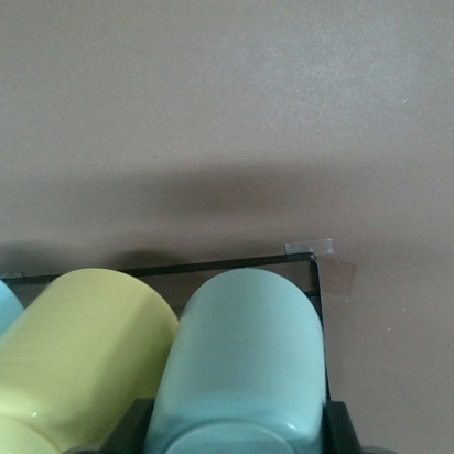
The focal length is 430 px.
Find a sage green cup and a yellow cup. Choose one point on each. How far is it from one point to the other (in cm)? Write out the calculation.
Sage green cup: at (235, 376), depth ≈ 13.8 cm
Yellow cup: at (60, 376), depth ≈ 14.5 cm
Difference in the image plane ≈ 6.1 cm
Depth difference = 14.5 - 13.8 = 0.7 cm
Distance = √(difference in the image plane² + depth difference²) = √(6.1² + 0.7²) = 6.1 cm
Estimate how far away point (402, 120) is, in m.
0.253
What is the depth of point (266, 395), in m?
0.133
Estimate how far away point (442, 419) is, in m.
0.319
